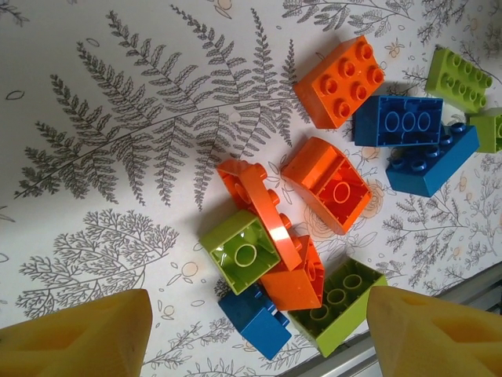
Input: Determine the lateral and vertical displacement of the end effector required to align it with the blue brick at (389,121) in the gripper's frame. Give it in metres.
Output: Right 0.088 metres / up 0.024 metres.
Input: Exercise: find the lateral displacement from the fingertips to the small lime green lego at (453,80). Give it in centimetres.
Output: Right 14.8 centimetres.
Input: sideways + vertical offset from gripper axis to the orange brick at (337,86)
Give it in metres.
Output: Right 0.044 metres / up 0.049 metres.
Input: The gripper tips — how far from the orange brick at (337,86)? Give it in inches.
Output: 5.0 inches.
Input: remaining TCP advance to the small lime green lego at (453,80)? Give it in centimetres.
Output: 17.1 centimetres.
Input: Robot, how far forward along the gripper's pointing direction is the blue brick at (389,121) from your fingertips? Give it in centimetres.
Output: 13.2 centimetres.
